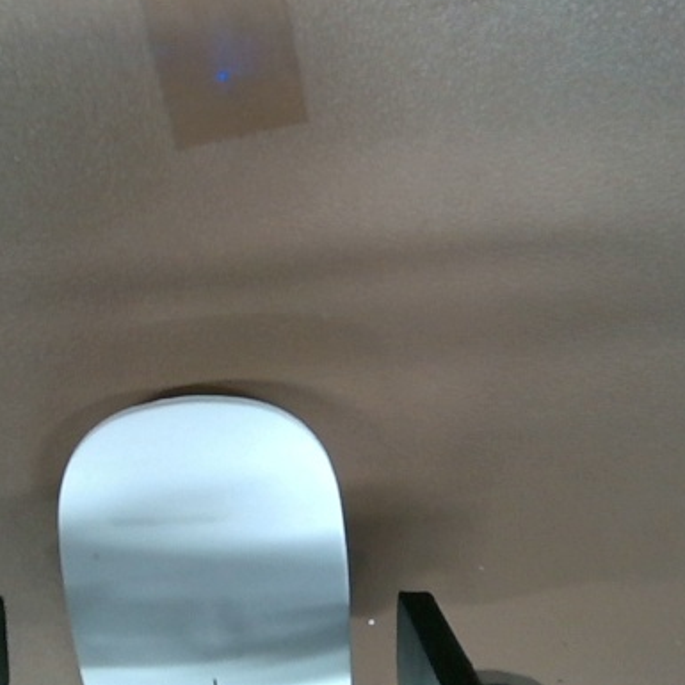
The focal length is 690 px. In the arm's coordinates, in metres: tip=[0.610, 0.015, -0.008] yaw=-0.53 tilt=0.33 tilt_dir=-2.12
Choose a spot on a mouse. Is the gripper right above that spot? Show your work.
Mouse: pixel (207, 573)
Going straight down, the gripper lands at: (204, 610)
Gap right in the image ~ 0.003 m
Gap up in the image ~ 0.023 m
Image right, in the arm's axes = (cos(yaw), sin(yaw)) = (cos(-0.53), sin(-0.53)) = (0.863, -0.506)
Image up, in the arm's axes = (-sin(yaw), cos(yaw)) = (0.506, 0.863)
Move = gap right * image right + gap up * image up = 0.003 * (0.863, -0.506) + 0.023 * (0.506, 0.863) = (0.014, 0.018) m
Target = tip + move = (0.610, 0.015) + (0.014, 0.018) = (0.624, 0.033) m
Length of the move = sqrt(0.014**2 + 0.018**2) = 0.023 m
Lined up (within 0.02 m)? 0.023 >= 0.02, so no
